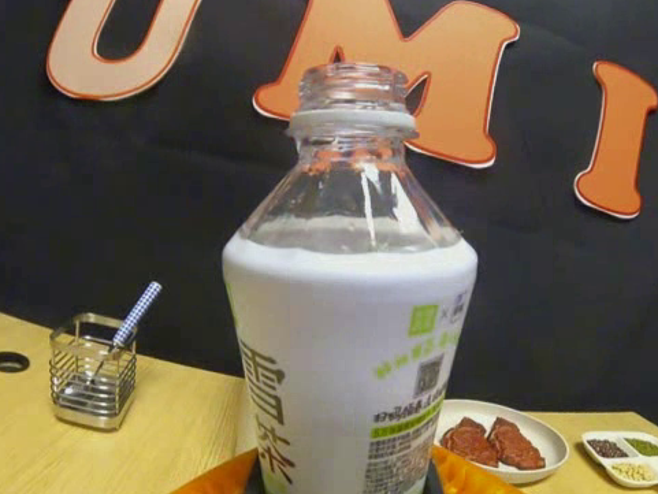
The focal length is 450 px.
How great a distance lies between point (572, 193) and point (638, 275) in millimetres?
230

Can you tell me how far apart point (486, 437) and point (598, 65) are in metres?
0.712

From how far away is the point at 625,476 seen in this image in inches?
14.16

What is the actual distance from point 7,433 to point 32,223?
40.3 centimetres

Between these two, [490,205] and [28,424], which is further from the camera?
[490,205]

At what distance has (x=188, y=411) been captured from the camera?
41.1 centimetres

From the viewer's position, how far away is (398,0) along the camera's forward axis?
1.908 ft

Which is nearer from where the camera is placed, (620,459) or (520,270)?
(620,459)

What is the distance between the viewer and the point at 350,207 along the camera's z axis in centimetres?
8.8

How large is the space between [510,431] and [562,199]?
0.410 m

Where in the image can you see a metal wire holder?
(92, 379)

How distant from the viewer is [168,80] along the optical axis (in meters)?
0.563

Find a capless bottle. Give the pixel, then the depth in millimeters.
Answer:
(346,360), 83 millimeters

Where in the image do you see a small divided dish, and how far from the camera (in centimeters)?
(639, 459), 39.4 centimeters

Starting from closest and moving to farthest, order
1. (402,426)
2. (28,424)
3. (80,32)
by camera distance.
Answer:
1. (402,426)
2. (28,424)
3. (80,32)

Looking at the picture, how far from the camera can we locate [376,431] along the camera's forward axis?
0.089 m

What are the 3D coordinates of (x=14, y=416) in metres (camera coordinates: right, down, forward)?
(-0.297, 0.176, 0.314)

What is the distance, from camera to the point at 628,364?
2.249 feet

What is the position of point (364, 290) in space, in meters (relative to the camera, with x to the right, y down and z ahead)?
(0.006, 0.009, 0.079)

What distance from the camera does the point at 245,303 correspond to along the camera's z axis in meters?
0.089
